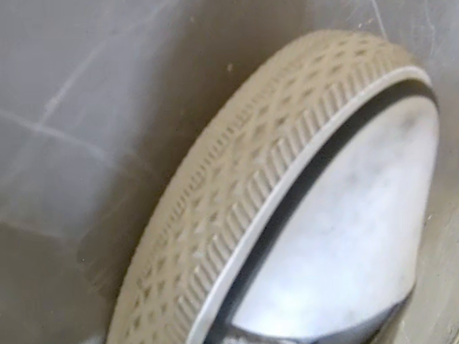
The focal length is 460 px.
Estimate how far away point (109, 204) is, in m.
0.097
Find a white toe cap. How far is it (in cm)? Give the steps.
Position in the image: (340, 229)
Endpoints: (300, 341), (434, 106)
Size in pixels = sqrt((434 - 300)^2 + (341 - 106)^2) = 271 px
True size: about 5.6 cm
Depth = focal length * true size / size in pixels = 460 * 5.6 / 271 = 9.5 cm
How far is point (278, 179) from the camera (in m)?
0.085
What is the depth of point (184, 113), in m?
0.105
